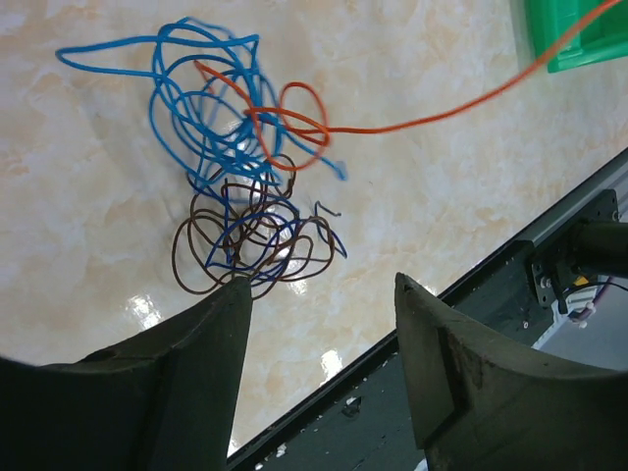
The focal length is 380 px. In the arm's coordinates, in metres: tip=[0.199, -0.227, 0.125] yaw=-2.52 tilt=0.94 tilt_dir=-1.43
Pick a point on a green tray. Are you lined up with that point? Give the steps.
Green tray: at (602, 41)
Going straight down, the gripper lands at: (230, 256)
Error right in the image ≈ 0.362 m
Error up in the image ≈ 0.192 m
Image right, in the arm's axes = (cos(yaw), sin(yaw)) = (cos(-2.52), sin(-2.52)) = (-0.813, -0.582)
Image up, in the arm's axes = (-sin(yaw), cos(yaw)) = (0.582, -0.813)
Move = error right × image right + error up × image up = 0.362 × (-0.813, -0.582) + 0.192 × (0.582, -0.813) = (-0.183, -0.367) m
Goal = tip + move = (0.199, -0.227) + (-0.183, -0.367) = (0.016, -0.594) m
Length of the move = √((-0.183)² + (-0.367)²) = 0.410 m
Lined up (within 0.02 m)? 0.410 ≥ 0.02, so no
